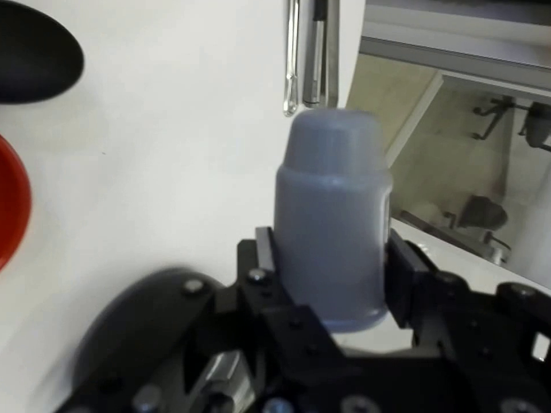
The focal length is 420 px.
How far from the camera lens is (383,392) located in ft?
0.275

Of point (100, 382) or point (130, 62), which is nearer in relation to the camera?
point (100, 382)

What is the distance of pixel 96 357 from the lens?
470 mm

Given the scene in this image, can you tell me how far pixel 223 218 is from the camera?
0.612 meters

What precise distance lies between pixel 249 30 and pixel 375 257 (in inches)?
16.40

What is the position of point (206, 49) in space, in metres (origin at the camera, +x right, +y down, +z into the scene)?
(-0.075, -0.172, 0.457)

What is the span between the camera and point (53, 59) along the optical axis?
0.292 metres

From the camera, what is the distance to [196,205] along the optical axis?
1.815 feet

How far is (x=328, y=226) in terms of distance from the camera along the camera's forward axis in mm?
142

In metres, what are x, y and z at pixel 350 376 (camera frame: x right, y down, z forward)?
(0.014, 0.032, 0.081)

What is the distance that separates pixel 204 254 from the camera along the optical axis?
24.18 inches

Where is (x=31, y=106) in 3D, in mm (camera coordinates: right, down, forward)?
(-206, -85, 342)

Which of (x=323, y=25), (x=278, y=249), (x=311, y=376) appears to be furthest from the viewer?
(x=323, y=25)

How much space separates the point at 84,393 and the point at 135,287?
0.475 meters

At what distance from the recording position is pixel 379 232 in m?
0.149

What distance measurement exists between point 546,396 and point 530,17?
87.4 cm

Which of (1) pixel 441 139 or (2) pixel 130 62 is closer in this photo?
(2) pixel 130 62

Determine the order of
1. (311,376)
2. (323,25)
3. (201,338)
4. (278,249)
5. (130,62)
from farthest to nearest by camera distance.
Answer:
(323,25)
(130,62)
(278,249)
(201,338)
(311,376)

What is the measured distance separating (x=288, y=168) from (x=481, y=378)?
0.286 ft

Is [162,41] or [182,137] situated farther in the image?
[182,137]

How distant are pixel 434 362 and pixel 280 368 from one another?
36 mm

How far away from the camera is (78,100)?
371 mm

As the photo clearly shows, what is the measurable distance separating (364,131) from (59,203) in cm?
35.3
